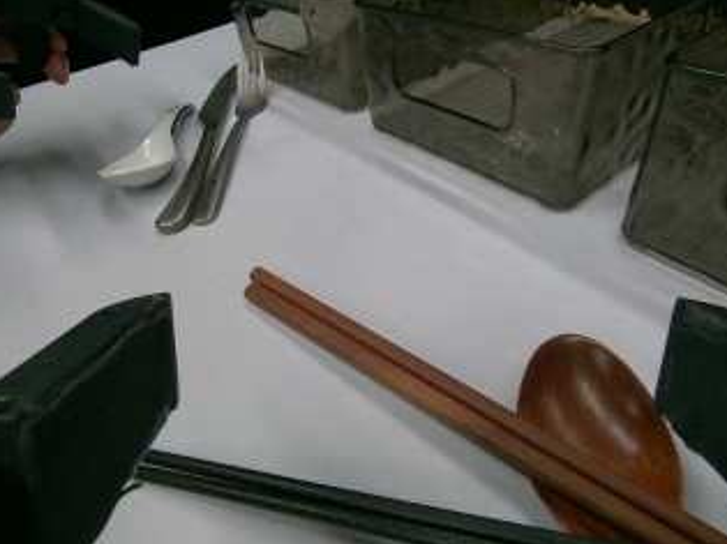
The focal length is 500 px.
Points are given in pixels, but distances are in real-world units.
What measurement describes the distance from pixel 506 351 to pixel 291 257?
110 mm

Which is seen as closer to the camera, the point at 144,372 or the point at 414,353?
the point at 144,372

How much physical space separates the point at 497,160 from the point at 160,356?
0.700 feet

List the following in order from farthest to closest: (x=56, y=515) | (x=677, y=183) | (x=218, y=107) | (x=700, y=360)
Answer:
(x=218, y=107), (x=677, y=183), (x=700, y=360), (x=56, y=515)

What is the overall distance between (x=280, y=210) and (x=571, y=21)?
31.8 cm

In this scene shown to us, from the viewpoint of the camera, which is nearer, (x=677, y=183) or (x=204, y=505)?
(x=204, y=505)

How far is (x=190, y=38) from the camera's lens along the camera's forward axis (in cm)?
55.0

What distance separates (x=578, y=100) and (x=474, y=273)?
3.24 inches

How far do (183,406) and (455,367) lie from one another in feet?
0.33

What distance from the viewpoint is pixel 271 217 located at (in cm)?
26.8

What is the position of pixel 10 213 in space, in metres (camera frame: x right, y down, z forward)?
(-0.219, -0.037, 0.310)

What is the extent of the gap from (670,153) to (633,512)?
128mm

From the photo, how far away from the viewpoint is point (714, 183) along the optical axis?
0.17m

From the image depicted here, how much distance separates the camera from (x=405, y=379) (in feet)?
0.55

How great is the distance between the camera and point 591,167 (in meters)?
0.23

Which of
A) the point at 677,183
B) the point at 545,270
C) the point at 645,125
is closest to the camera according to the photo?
the point at 677,183

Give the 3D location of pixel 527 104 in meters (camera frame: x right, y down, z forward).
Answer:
(0.073, -0.074, 0.222)

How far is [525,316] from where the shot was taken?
19.4 cm

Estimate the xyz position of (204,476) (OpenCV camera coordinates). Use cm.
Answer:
(-5.1, 6.6, 16.1)

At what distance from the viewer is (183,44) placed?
1.748ft

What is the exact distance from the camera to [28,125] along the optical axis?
0.42 m

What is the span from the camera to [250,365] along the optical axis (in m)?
0.20

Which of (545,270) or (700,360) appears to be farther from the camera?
(545,270)
